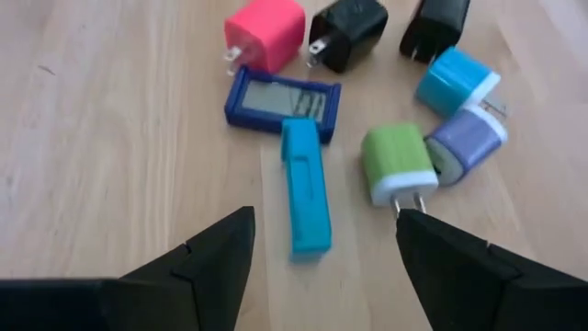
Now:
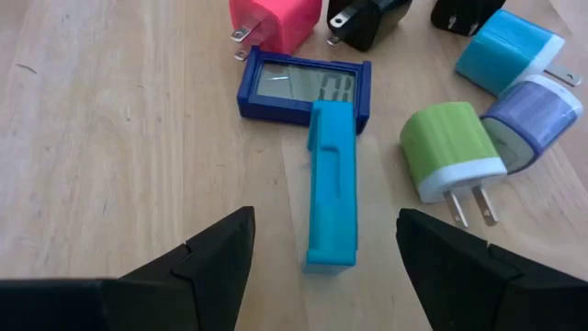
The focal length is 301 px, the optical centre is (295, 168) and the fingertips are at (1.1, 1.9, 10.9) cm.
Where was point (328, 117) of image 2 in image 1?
[297, 132]
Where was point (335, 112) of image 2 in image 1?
[302, 129]
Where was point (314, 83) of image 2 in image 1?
[292, 99]
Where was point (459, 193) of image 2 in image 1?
[403, 199]
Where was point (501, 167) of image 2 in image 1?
[435, 179]
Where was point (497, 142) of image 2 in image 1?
[437, 158]
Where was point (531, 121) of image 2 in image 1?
[463, 144]
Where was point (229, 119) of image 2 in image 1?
[217, 125]
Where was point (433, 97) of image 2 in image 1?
[394, 115]
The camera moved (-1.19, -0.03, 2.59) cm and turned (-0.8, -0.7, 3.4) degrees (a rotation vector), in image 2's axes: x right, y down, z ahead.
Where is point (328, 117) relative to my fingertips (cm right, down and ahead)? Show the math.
Match in image 1: (297, 132)
Lens distortion: small
Without the rotation = (297, 132) rotated by (0.8, 0.7, -3.4) degrees = (298, 128)
Shift in x = 298 − 328 = -30 px
Pixels from centre = 298 − 295 = 3 px
Depth = (focal length × move right − pixels from centre × move ahead) ÷ shift = (301 × (-1.19) − 3 × 2.59) ÷ (-30) = (-358.19 − 7.77) ÷ (-30) = -365.96 ÷ (-30) = 12.2 cm
Right of the camera = (x − centre x) × depth ÷ focal length = (328 − 295) × 12.2 ÷ 301 = 1.3 cm
Down from the camera = (y − centre y) × depth ÷ focal length = (117 − 168) × 12.2 ÷ 301 = -2.1 cm
Offset = (right, down, depth) − fingertips = (1.3, -2.1, 12.2) − (1.1, 1.9, 10.9) = (0.2, -4.0, 1.3) cm
Between the fingers? no
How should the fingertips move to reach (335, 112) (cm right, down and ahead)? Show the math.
Match in image 1: (302, 129)
Lens distortion: small
Without the rotation = (302, 129) rotated by (0.8, 0.7, -3.4) degrees = (303, 124)
Shift in x = 303 − 335 = -32 px
Pixels from centre = 303 − 295 = 8 px
Depth = (focal length × move right − pixels from centre × move ahead) ÷ shift = (301 × (-1.19) − 8 × 2.59) ÷ (-32) = (-358.19 − 20.72) ÷ (-32) = -378.91 ÷ (-32) = 11.8 cm
Right of the camera = (x − centre x) × depth ÷ focal length = (335 − 295) × 11.8 ÷ 301 = 1.6 cm
Down from the camera = (y − centre y) × depth ÷ focal length = (112 − 168) × 11.8 ÷ 301 = -2.2 cm
Offset = (right, down, depth) − fingertips = (1.6, -2.2, 11.8) − (1.1, 1.9, 10.9) = (0.5, -4.1, 0.9) cm
Between the fingers? no
